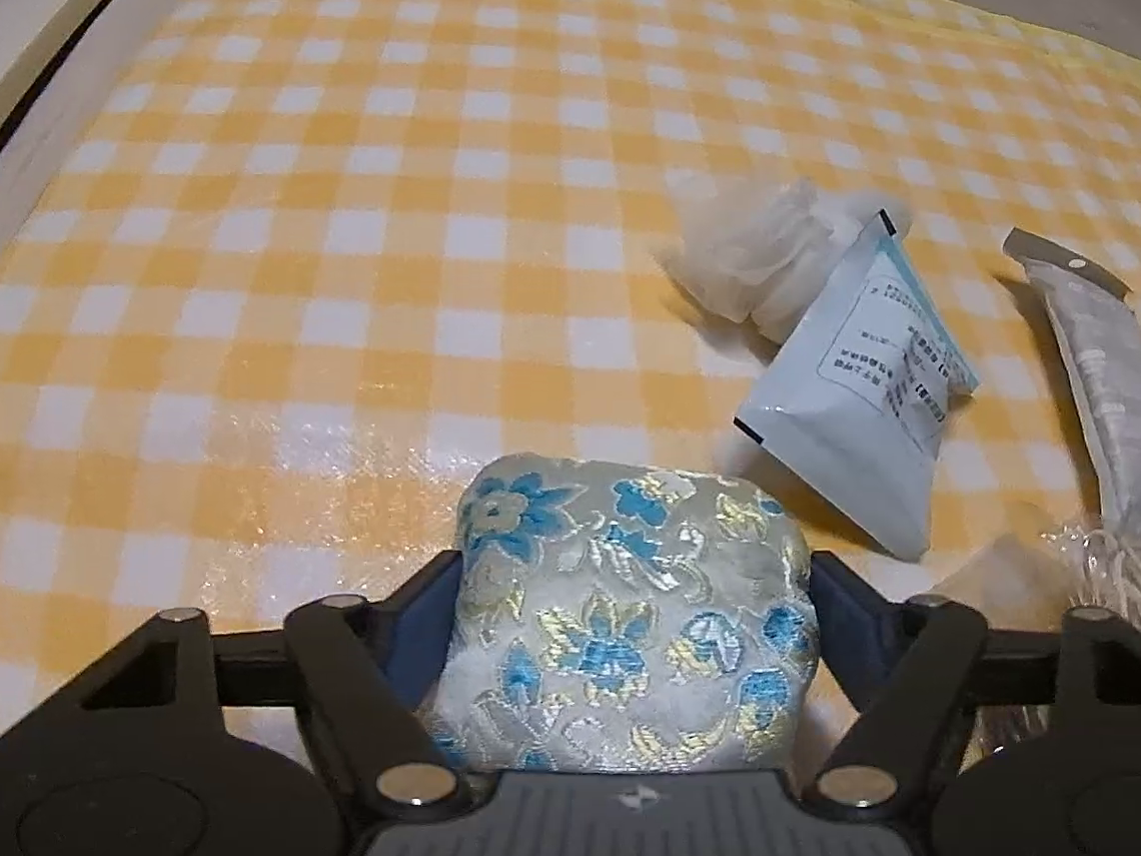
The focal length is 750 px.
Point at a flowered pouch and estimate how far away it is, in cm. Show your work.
Pixel: (630, 614)
Edge pixels: (457, 605), (817, 645)
Apparent size = sqrt((817 - 457)^2 + (645 - 605)^2) = 362 px
Actual size: about 6.3 cm
Distance = focal length * actual size / apparent size = 750 * 6.3 / 362 = 13.1 cm
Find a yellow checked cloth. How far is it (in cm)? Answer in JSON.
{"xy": [399, 223], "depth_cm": 23.0}
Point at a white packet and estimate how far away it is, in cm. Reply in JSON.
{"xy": [870, 423], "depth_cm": 18.8}
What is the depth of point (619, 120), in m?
0.289
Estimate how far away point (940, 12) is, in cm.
43.3
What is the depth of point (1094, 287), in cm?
27.2
